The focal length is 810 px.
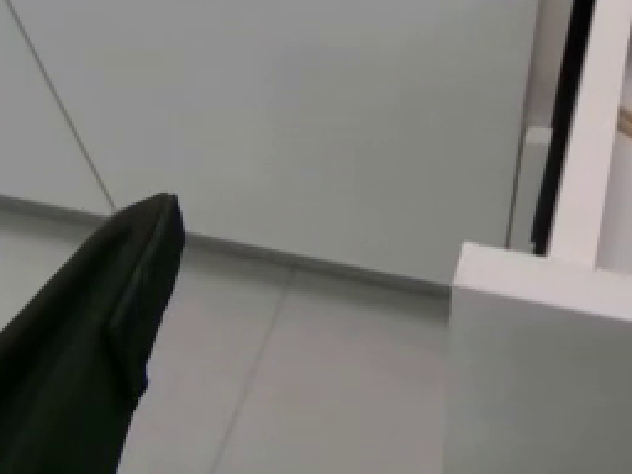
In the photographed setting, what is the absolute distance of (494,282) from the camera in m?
0.24

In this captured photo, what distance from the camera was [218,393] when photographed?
855mm

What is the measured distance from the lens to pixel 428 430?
31.32 inches

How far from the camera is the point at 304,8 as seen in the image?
55.3cm

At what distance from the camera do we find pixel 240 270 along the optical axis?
3.100ft

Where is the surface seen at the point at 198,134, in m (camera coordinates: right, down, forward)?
(-0.094, -0.085, 0.694)

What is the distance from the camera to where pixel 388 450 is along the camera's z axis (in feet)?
2.59

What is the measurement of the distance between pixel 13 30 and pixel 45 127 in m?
0.10

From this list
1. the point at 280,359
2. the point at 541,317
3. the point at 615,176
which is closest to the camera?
the point at 541,317

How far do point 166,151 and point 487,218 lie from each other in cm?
28.5

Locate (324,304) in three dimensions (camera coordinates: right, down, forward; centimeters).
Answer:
(1.3, 7.5, 90.2)

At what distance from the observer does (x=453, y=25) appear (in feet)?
1.70

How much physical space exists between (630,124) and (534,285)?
31.7cm

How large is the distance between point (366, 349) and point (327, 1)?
42.5cm

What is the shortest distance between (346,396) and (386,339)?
77 millimetres

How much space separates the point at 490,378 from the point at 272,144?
419mm

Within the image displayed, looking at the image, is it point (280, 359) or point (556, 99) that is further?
point (280, 359)

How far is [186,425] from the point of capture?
837 mm

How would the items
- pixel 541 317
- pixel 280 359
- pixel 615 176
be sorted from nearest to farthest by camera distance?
pixel 541 317
pixel 615 176
pixel 280 359

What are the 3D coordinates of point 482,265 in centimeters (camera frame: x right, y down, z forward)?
(5.1, 0.8, 24.1)

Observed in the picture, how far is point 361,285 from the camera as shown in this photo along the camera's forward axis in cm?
91.7

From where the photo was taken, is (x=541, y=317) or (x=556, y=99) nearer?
(x=541, y=317)

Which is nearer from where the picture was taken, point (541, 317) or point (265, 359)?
point (541, 317)
